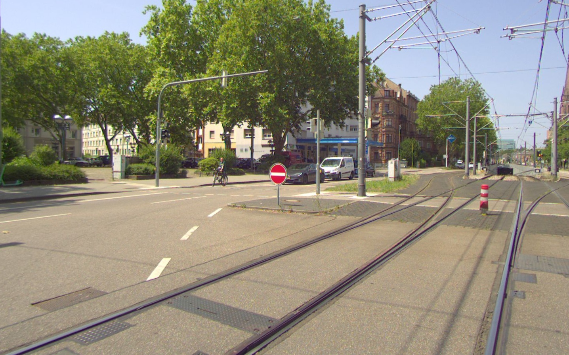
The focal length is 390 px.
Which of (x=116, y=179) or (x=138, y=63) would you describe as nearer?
(x=116, y=179)

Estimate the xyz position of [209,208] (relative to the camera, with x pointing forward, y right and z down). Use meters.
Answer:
(11.04, -2.13, 0.84)

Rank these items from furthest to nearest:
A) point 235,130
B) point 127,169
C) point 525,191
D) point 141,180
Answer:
1. point 235,130
2. point 127,169
3. point 141,180
4. point 525,191

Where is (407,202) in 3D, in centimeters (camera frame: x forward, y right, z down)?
(1295, 404, 77)

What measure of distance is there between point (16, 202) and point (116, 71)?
49.7 meters

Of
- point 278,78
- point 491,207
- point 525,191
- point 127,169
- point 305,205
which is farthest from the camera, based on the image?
point 278,78

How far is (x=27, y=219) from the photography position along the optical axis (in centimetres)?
902

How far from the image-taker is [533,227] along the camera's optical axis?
28.6 feet

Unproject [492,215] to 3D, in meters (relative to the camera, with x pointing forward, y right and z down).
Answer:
(10.33, 5.39, 0.94)

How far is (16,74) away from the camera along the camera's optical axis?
145 feet

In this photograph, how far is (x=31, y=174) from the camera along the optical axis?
19.9 meters

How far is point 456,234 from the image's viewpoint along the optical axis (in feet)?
25.2

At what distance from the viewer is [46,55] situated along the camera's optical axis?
4741 cm

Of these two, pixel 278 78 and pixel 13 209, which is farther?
pixel 278 78

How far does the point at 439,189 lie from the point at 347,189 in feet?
14.2

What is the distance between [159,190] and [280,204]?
24.5 ft

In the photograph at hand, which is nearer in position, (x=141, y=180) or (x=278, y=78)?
(x=141, y=180)

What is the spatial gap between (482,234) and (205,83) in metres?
40.1

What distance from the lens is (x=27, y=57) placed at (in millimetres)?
45754

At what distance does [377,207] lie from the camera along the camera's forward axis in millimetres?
11407

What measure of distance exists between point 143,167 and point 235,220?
19.5 metres

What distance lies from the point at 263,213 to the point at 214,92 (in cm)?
3250

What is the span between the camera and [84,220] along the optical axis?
8.91 metres
